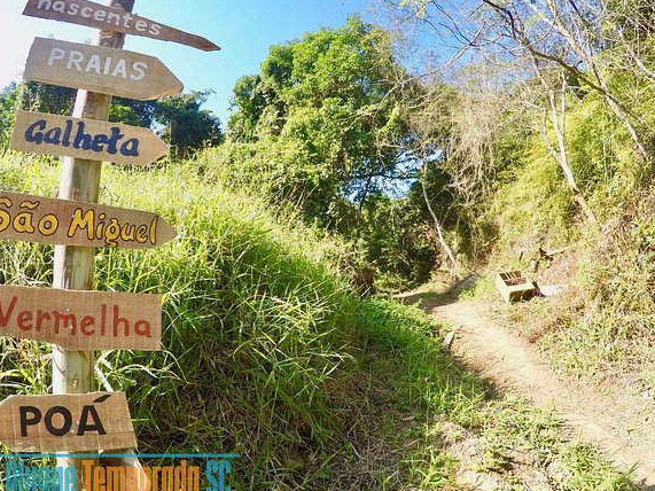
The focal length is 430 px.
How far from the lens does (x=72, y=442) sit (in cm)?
136

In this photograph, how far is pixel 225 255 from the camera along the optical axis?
2779mm

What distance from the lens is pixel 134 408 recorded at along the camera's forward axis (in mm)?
2072

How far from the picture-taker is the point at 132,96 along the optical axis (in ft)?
5.19

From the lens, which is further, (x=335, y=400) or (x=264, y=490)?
(x=335, y=400)

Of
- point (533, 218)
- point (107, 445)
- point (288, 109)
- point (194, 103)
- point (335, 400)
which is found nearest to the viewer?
point (107, 445)

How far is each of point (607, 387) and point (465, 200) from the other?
671cm

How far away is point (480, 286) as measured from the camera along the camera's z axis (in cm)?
761

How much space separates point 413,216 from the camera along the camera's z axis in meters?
10.8

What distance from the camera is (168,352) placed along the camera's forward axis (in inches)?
84.3

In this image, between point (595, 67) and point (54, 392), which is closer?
point (54, 392)

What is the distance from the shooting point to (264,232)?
3059mm

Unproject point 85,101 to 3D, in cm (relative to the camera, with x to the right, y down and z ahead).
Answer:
(-89, -53, 158)

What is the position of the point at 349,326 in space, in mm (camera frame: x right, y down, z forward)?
(184, 682, 3687)

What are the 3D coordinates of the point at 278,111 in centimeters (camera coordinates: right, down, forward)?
(-127, -345, 1103)

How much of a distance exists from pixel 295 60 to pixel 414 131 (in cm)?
371

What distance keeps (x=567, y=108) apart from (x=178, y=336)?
23.1ft

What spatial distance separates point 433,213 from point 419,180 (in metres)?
1.09

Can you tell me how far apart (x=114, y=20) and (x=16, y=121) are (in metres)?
0.53

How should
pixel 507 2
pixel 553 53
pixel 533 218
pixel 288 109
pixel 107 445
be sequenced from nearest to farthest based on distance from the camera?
pixel 107 445, pixel 507 2, pixel 553 53, pixel 533 218, pixel 288 109

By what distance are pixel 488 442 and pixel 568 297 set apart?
8.85 ft

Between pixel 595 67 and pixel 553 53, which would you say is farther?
pixel 553 53

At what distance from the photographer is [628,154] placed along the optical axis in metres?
4.23
